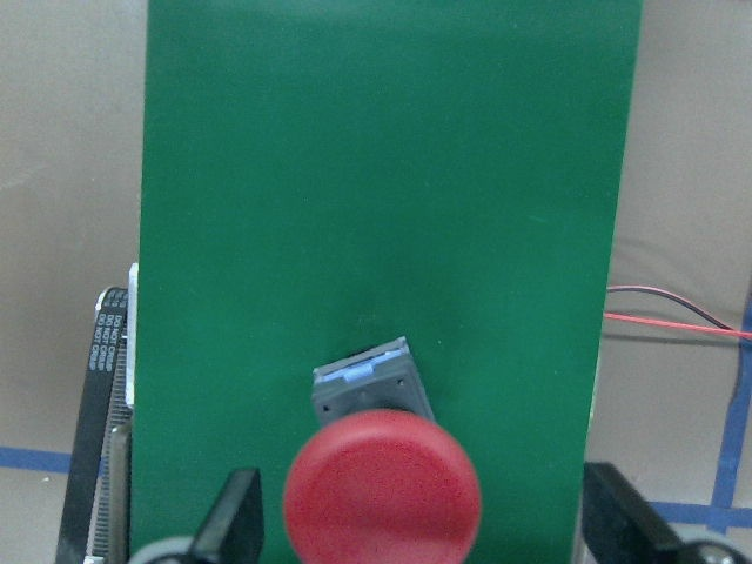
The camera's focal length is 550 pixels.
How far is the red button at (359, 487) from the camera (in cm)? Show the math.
Real size ≈ 5.1 cm
Endpoints: (286, 487), (478, 487)
Size in pixels = 478 − 286 = 192 px
Depth = focal length × real size / size in pixels = 550 × 5.1 / 192 = 14.6 cm
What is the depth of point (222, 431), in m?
0.178
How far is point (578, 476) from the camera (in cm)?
17.7
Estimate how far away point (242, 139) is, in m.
0.167
